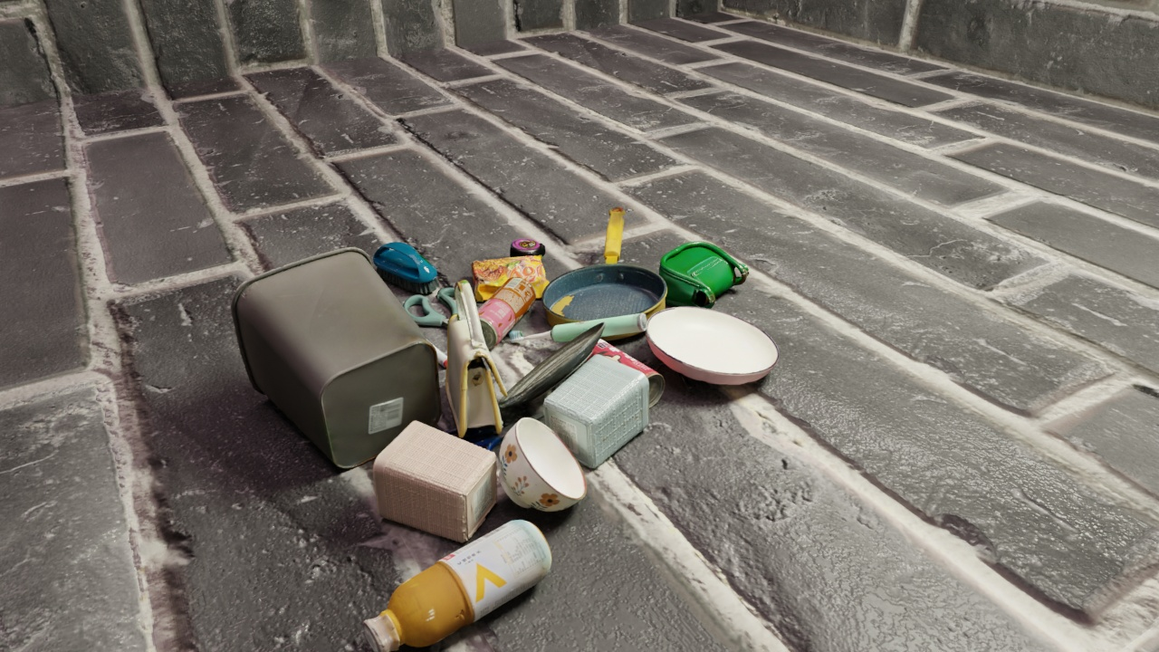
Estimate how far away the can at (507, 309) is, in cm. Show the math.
Edges: (483, 335), (532, 286)
Actual span ≈ 10.8 cm
Apparent span = √((532 - 483)² + (335 - 286)²) = 69 px
Focal length ≈ 830 px
Depth = focal length · actual span / apparent span = 830 · 10.8 / 69 = 129.9 cm
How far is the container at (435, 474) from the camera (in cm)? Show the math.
Edges: (375, 459), (493, 506)
Actual span ≈ 14.2 cm
Apparent span = √((493 - 375)² + (506 - 459)²) = 127 px
Depth = focal length · actual span / apparent span = 830 · 14.2 / 127 = 92.8 cm
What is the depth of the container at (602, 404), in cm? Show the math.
Edges: (563, 441), (642, 372)
Actual span ≈ 13.1 cm
Apparent span = √((642 - 563)² + (441 - 372)²) = 105 px
Depth = focal length · actual span / apparent span = 830 · 13.1 / 105 = 103.6 cm
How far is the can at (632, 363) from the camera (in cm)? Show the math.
Edges: (599, 339), (661, 397)
Actual span ≈ 11.6 cm
Apparent span = √((661 - 599)² + (397 - 339)²) = 85 px
Depth = focal length · actual span / apparent span = 830 · 11.6 / 85 = 113.3 cm
